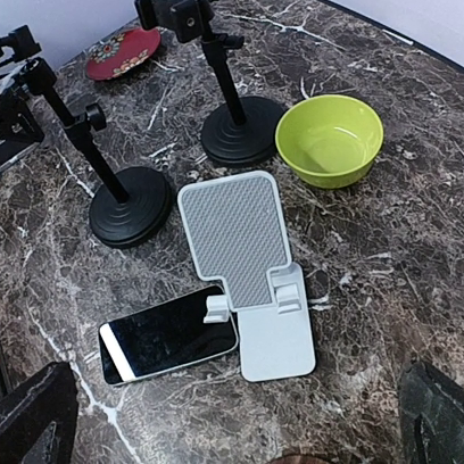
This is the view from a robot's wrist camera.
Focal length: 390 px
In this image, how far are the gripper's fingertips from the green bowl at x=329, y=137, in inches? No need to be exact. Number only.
15

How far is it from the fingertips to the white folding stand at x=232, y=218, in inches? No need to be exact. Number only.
6

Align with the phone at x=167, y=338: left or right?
left

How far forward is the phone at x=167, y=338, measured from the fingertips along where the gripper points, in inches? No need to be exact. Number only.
8

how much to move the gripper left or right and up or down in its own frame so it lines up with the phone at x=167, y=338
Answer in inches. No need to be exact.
left by 3 / down by 8

